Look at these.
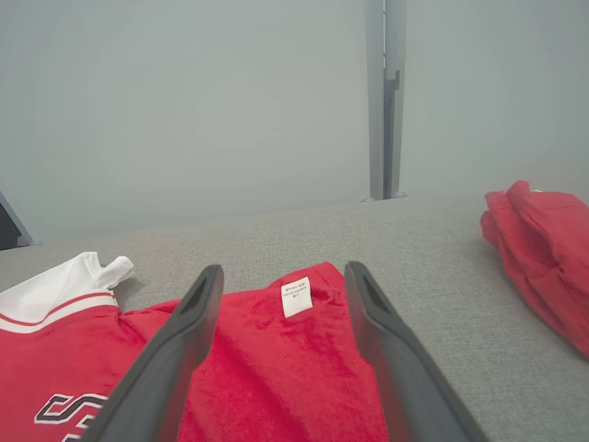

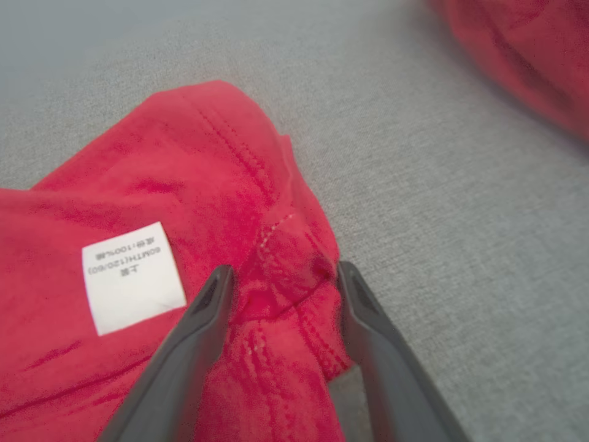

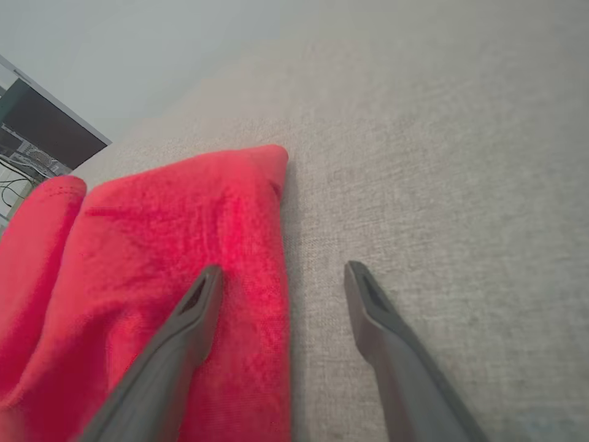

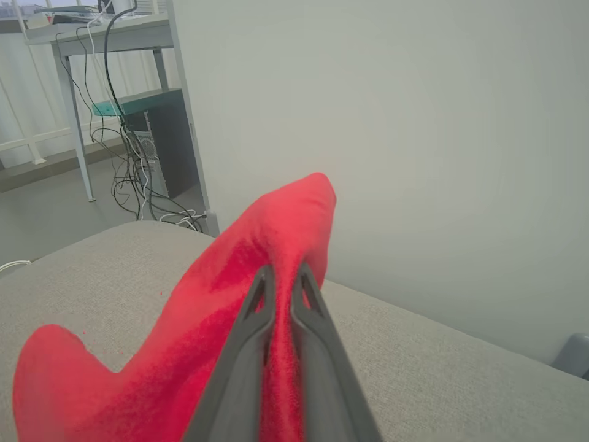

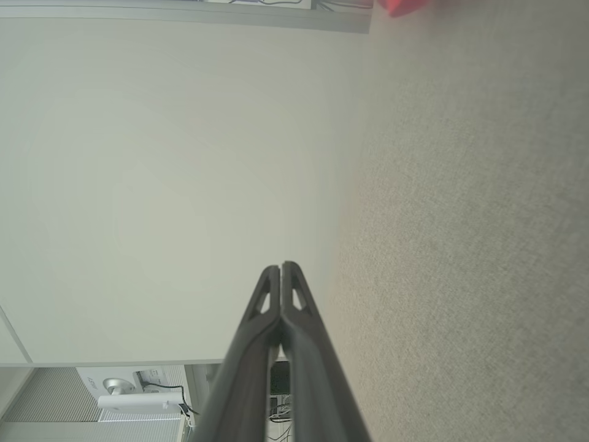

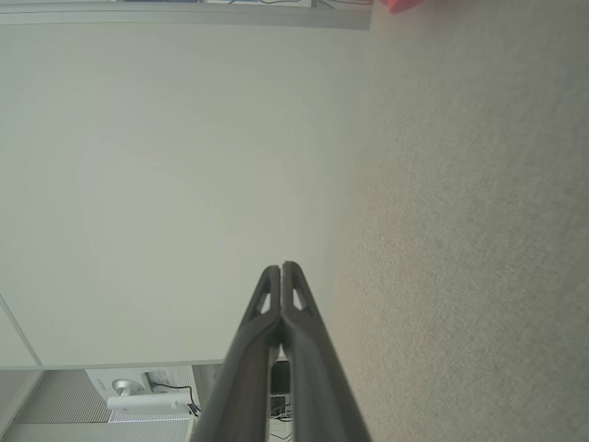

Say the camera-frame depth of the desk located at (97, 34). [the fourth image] 88.8 centimeters
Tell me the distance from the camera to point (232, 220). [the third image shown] 11.5 centimeters
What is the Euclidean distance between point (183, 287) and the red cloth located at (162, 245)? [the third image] 1.9 centimeters
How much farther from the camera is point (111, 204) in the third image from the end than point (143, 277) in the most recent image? 83.3 centimeters
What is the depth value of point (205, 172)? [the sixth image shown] 68.9 centimeters
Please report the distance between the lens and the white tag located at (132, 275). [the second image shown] 9.3 centimeters
